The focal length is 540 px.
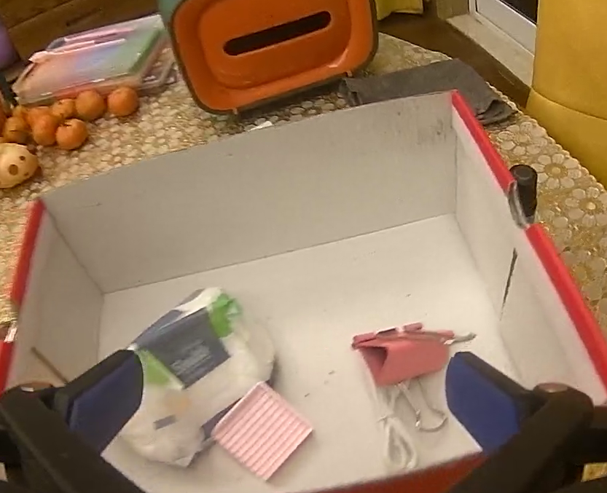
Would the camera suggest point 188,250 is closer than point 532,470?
No

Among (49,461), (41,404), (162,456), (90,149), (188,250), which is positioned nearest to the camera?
(49,461)

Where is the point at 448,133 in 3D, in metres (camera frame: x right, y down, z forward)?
(0.094, -0.073, 0.338)

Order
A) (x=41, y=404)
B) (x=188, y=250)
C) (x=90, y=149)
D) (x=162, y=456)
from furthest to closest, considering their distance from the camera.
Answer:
(x=90, y=149)
(x=188, y=250)
(x=162, y=456)
(x=41, y=404)

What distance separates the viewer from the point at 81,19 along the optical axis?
1517 millimetres

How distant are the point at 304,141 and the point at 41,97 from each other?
43.5 centimetres

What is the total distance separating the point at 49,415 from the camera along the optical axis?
3.26 inches

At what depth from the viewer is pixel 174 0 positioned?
1.404 feet

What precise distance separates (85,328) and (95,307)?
0.030 metres

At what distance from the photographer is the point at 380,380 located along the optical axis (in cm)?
29.3

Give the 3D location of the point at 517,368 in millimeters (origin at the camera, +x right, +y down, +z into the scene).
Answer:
(129, 74, 304)

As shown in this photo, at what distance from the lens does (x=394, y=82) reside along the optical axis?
0.513 meters

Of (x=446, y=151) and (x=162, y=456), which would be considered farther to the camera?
(x=446, y=151)

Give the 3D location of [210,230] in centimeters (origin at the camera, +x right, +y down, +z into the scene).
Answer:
(-6.4, -1.1, 37.5)

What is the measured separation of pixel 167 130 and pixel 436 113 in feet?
1.050

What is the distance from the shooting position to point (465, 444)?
285 mm

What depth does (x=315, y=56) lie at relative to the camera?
1.646 feet

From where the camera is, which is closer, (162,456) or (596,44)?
(162,456)

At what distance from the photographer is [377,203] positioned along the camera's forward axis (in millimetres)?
378

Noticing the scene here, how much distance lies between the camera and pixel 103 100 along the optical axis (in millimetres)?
590

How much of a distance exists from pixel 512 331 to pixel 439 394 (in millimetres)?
57

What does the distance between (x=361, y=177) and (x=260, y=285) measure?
105mm

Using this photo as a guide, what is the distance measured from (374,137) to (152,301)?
20.1cm
